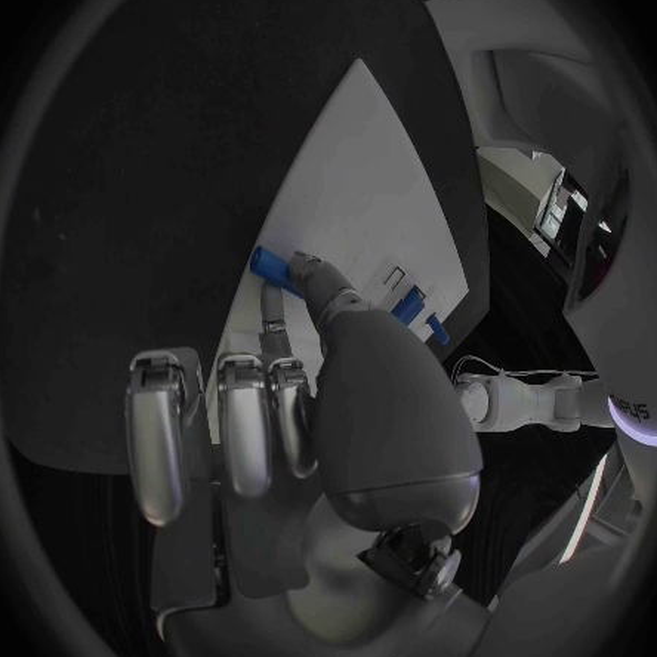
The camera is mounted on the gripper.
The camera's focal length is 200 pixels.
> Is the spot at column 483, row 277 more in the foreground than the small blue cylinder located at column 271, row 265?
No.
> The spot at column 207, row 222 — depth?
I'd say 9.6 centimetres.
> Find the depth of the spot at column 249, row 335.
Somewhere near 15.8 centimetres.
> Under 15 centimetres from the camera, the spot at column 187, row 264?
Yes.
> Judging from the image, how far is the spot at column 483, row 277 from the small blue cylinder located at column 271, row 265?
The distance is about 44.6 centimetres.
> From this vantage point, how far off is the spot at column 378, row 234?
Roughly 15.3 centimetres.
